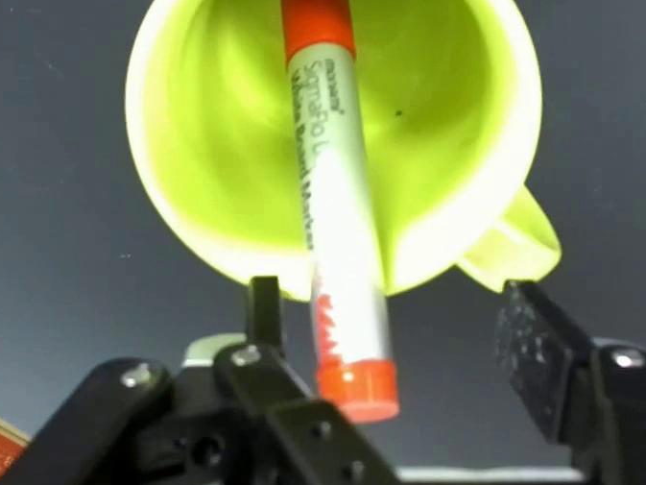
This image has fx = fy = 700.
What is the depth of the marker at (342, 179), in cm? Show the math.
Actual span ≈ 1.5 cm
Edges: (300, 183), (367, 177)
Span in pixels = √((367 - 300)² + (183 - 177)²) = 67 px
Depth = focal length × actual span / span in pixels = 700 × 1.5 / 67 = 15.7 cm
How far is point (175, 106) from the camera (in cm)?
16.4
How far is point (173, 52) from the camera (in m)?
0.150
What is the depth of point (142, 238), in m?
0.276
